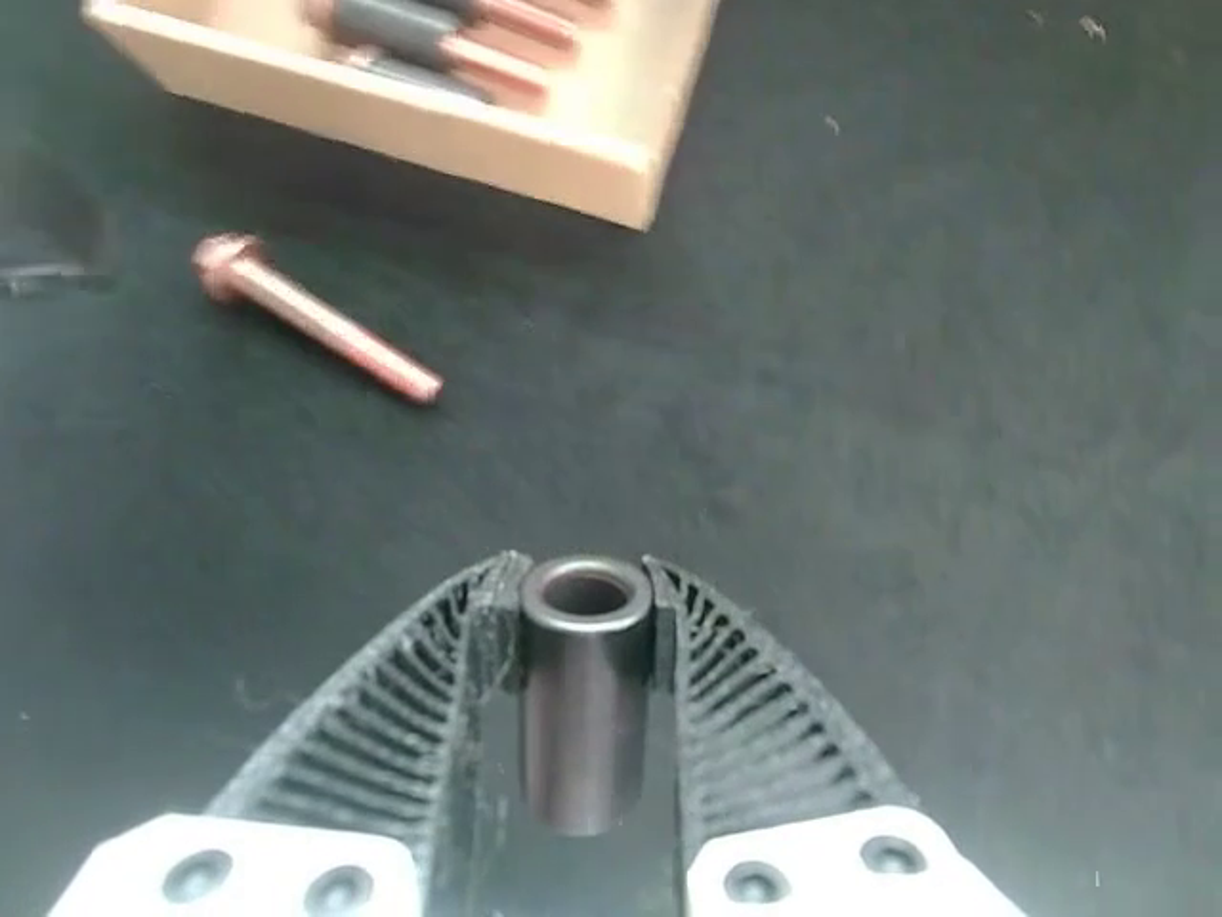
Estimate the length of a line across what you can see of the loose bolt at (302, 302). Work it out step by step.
Physical span ≈ 7.5 cm
Edge pixels: (197, 248), (434, 372)
Span in the image = √((434 - 197)² + (372 - 248)²) = 267 px
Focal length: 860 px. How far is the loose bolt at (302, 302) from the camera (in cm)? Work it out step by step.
Distance from the camera = focal length × physical span / span in the image = 860 × 7.5 / 267 = 24.2 cm
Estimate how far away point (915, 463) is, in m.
0.253
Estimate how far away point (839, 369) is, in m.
0.257
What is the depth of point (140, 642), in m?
0.246
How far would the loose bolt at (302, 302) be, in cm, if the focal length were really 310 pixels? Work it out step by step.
Distance from the camera = focal length × physical span / span in the image = 310 × 7.5 / 267 = 8.7 cm
